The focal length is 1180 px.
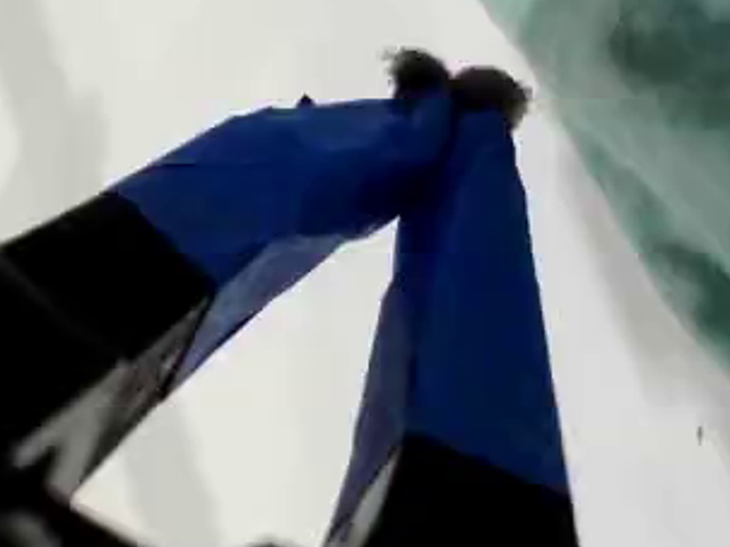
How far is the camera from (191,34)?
0.274 meters

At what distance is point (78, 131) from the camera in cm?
31.1

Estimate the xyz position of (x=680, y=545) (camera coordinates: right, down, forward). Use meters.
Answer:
(0.055, 0.047, 0.209)

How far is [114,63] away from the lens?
11.64 inches

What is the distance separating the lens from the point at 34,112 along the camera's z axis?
32.4 centimetres

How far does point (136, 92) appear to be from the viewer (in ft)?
0.957

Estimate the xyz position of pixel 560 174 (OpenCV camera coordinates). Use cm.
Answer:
(3.6, -1.8, 21.4)

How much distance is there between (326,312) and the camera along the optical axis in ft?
0.857

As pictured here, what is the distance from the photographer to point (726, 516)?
0.202m

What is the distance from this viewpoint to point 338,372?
0.261 metres

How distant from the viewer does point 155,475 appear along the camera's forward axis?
0.314m
